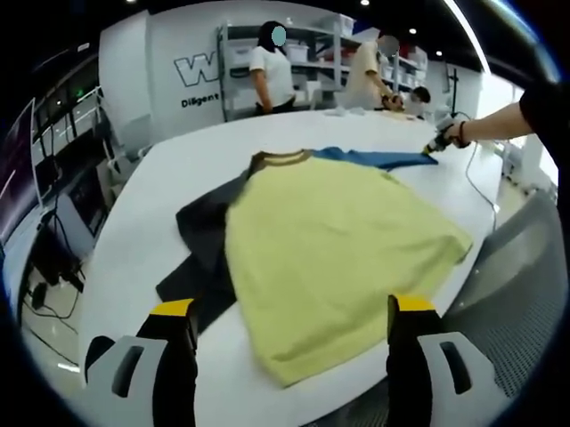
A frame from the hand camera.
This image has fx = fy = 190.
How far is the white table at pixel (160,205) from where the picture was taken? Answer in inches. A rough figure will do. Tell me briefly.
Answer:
Its depth is about 13 inches.
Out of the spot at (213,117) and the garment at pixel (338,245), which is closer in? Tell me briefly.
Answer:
It looks like the garment at pixel (338,245) is nearer.
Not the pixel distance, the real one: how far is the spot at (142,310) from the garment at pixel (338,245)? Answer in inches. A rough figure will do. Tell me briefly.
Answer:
approx 10 inches
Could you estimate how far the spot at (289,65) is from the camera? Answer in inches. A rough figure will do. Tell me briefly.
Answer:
It's 52 inches away.
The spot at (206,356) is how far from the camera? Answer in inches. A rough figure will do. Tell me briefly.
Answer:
5 inches from the camera.
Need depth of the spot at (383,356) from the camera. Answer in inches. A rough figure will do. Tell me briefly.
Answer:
It's about 5 inches away.
